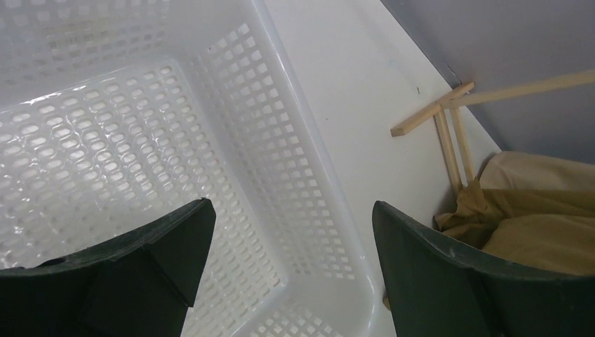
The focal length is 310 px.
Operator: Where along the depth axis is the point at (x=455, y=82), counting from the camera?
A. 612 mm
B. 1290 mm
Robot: A. 612 mm
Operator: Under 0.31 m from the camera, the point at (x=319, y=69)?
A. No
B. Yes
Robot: A. No
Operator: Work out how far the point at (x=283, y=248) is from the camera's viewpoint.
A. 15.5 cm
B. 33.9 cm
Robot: B. 33.9 cm
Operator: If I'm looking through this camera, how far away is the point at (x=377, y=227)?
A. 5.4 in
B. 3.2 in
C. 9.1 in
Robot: A. 5.4 in
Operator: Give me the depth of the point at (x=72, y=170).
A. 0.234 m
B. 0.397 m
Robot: A. 0.234 m
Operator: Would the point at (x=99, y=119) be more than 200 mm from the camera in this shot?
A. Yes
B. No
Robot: A. Yes
